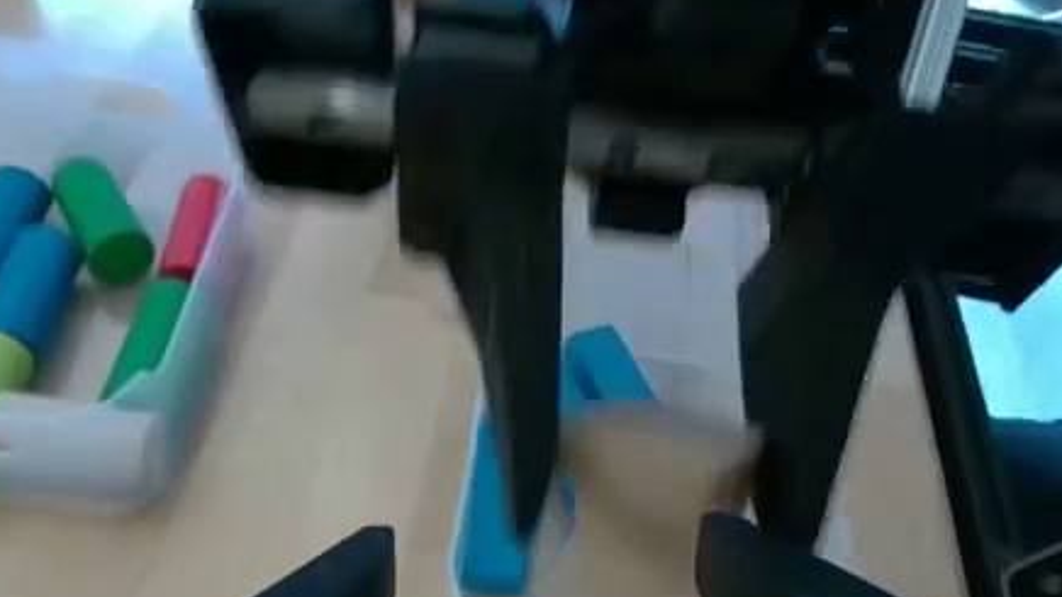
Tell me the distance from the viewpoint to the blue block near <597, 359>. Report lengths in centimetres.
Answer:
I'd estimate 35.5 cm.
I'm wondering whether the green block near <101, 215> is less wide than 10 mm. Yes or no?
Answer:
No
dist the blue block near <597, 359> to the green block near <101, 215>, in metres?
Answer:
Roughly 0.236 m.
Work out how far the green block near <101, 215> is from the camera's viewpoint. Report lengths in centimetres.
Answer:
That's 35.9 cm.
